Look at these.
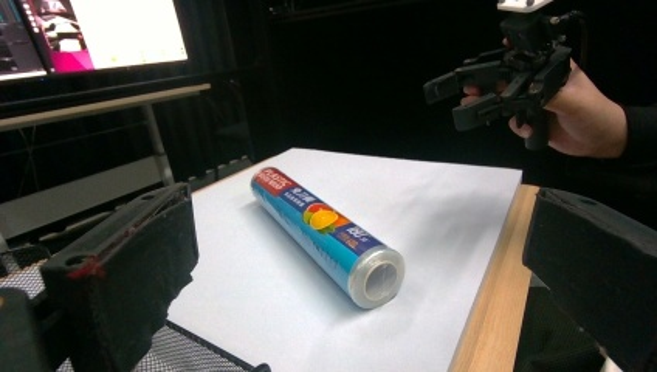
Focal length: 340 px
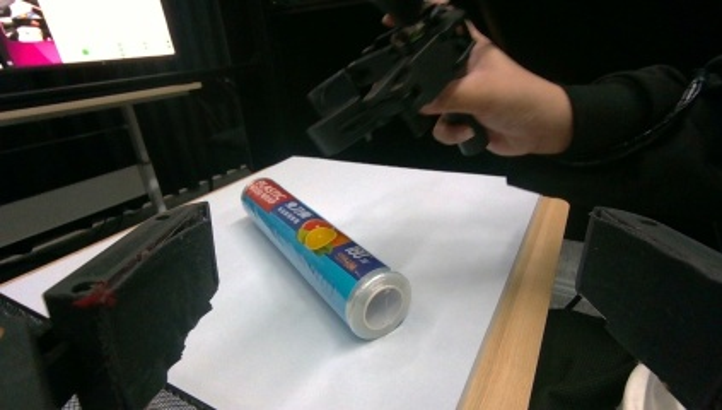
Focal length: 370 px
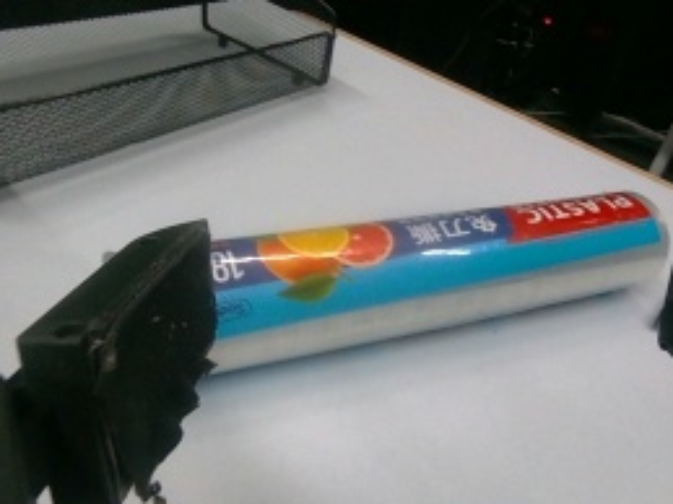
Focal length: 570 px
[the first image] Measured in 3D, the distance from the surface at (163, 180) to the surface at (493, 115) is 76 inches.
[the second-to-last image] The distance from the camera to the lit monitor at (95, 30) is 64 inches.
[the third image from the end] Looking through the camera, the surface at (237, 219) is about 20 inches away.
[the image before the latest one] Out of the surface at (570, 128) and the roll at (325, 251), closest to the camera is the surface at (570, 128).
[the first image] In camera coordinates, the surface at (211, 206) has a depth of 22 inches.
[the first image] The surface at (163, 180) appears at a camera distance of 75 inches.
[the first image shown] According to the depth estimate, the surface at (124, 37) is 67 inches from the camera.
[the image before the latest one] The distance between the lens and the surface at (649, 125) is 11 inches.
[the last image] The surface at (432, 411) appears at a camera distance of 11 inches.
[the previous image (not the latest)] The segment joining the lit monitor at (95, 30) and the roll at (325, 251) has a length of 75 inches.
